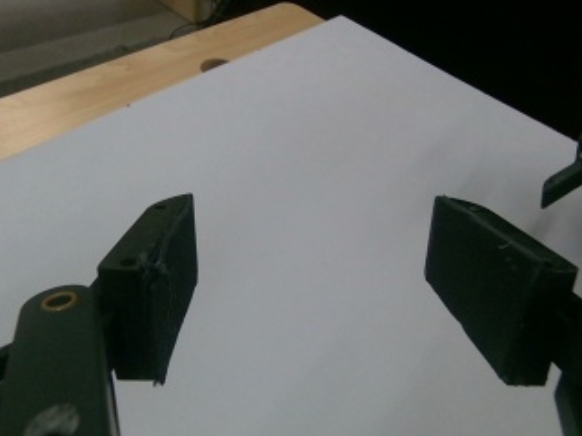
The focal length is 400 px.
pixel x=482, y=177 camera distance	17.2 inches.
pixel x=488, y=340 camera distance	3.3 inches.
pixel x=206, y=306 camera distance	10.8 inches.
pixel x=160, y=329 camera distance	3.0 inches.
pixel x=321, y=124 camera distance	17.1 inches.
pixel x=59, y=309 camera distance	2.6 inches.
